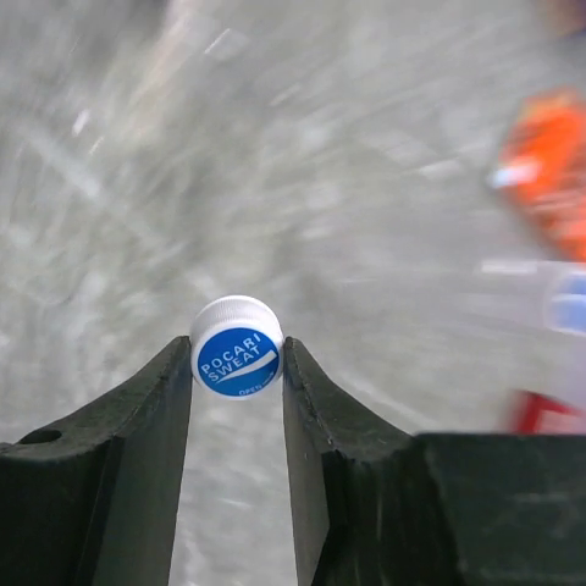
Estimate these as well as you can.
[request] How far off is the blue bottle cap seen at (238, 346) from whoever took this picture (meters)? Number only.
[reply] 0.136
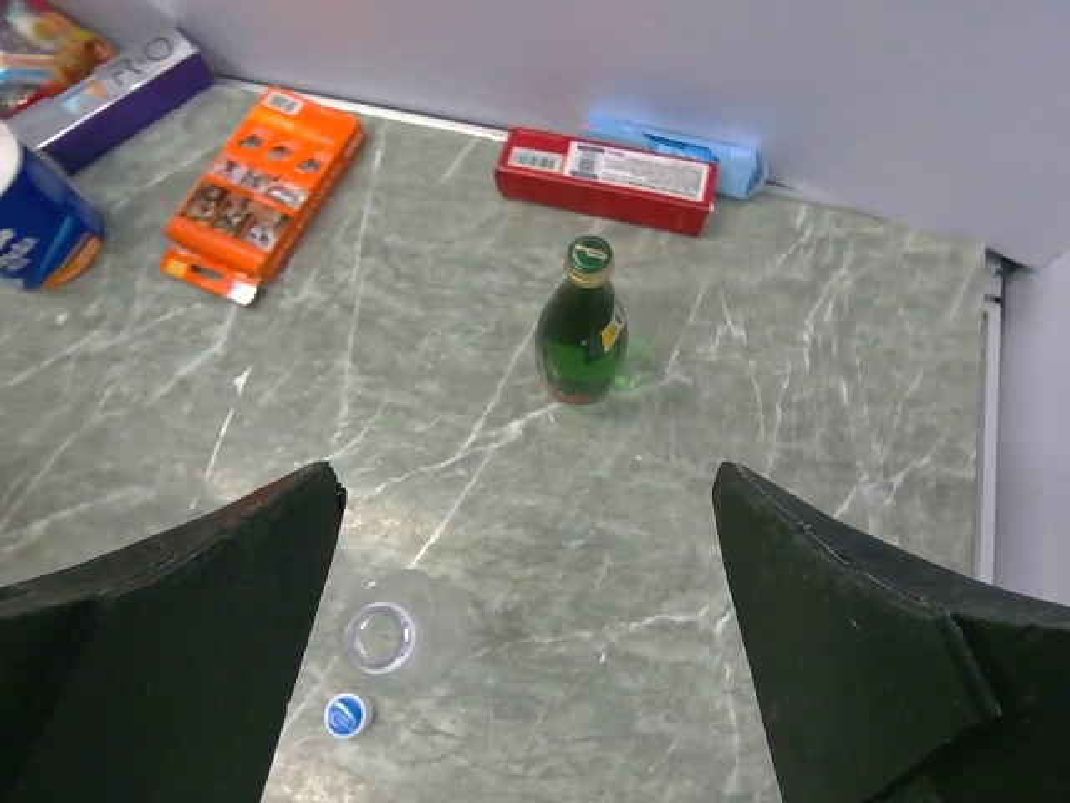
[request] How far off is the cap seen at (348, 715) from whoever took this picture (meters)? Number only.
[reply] 0.454
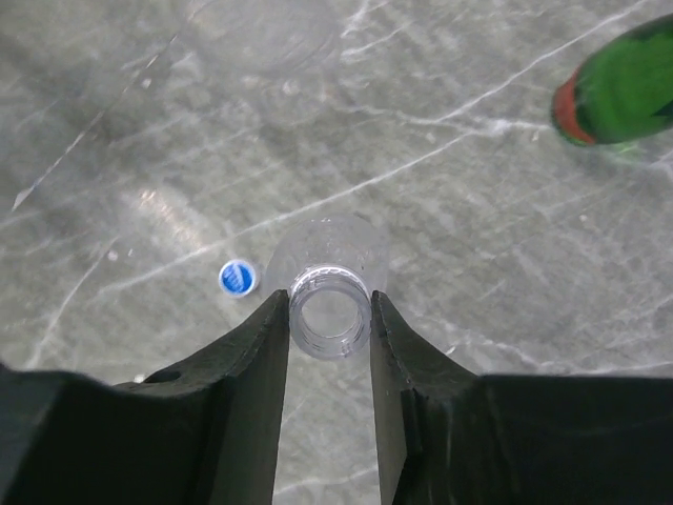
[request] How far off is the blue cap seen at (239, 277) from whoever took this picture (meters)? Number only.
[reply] 0.326
